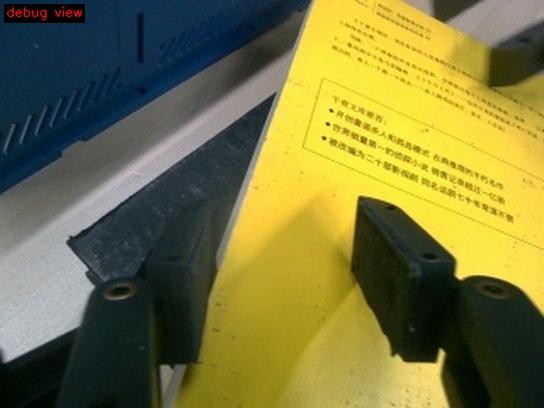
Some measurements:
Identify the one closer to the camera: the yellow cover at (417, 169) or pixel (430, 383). pixel (430, 383)
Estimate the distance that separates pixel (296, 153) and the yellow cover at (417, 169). about 4.5 cm
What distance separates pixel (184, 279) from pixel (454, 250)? about 8.3 cm
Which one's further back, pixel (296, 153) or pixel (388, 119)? pixel (388, 119)
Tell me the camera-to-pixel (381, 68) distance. about 14.9 cm
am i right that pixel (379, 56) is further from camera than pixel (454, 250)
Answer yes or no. yes
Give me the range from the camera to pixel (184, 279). about 6.7 cm
